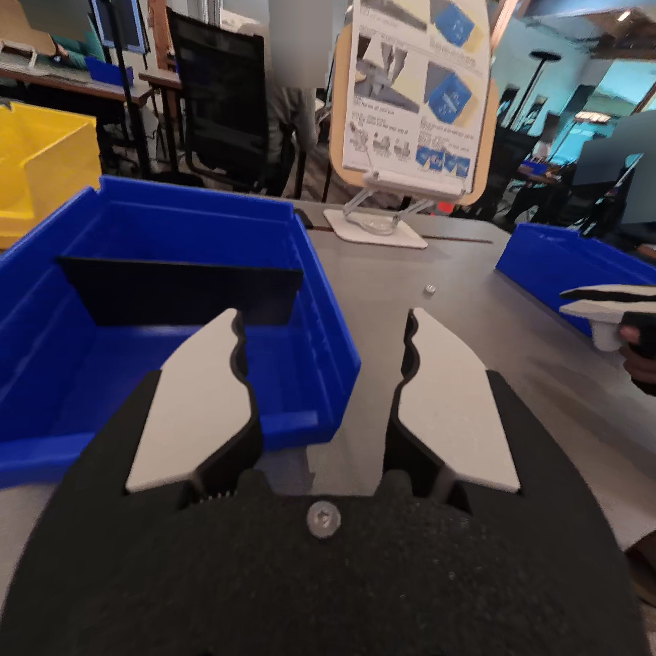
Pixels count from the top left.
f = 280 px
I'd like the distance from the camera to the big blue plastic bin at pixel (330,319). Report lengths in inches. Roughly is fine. 9in
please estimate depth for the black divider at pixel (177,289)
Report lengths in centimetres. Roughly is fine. 26cm
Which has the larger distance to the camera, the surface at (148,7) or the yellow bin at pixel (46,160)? The surface at (148,7)
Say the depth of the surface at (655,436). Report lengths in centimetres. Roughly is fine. 33cm
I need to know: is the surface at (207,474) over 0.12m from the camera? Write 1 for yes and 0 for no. 0
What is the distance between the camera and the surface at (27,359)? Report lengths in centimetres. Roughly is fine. 18cm
